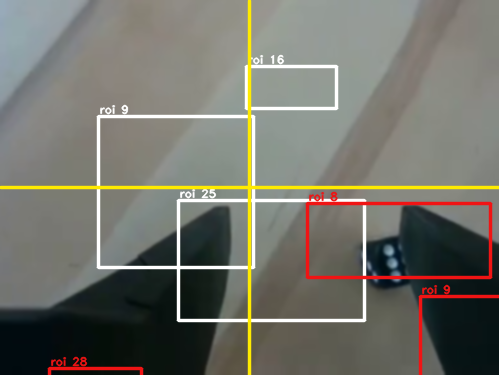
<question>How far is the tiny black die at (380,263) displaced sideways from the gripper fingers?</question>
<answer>right: 1.7 cm</answer>
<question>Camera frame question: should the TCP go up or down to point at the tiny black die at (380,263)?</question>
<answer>down</answer>
